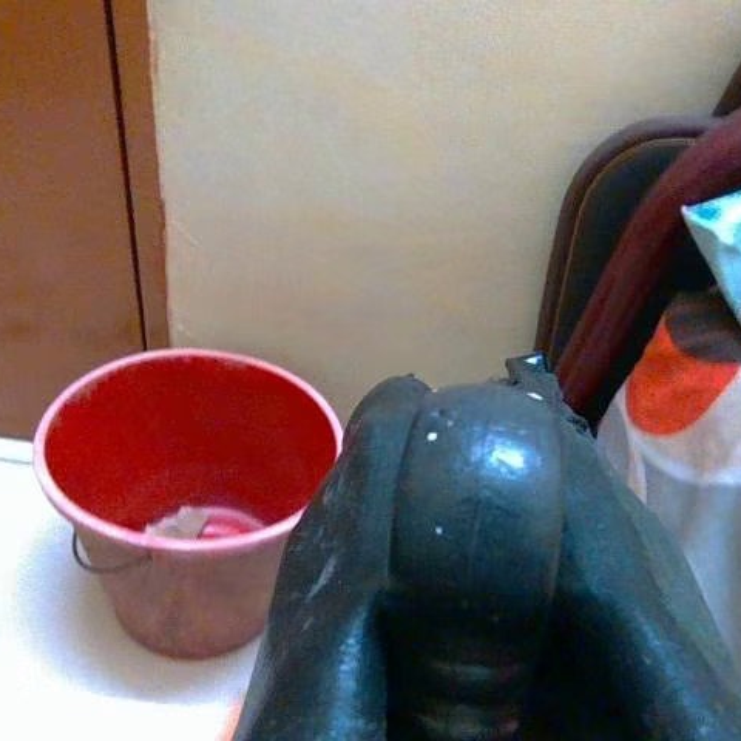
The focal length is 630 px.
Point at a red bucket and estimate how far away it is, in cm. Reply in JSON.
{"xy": [190, 479], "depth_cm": 79.7}
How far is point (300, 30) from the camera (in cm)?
54.2
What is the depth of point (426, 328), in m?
0.730
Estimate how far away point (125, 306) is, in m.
0.740
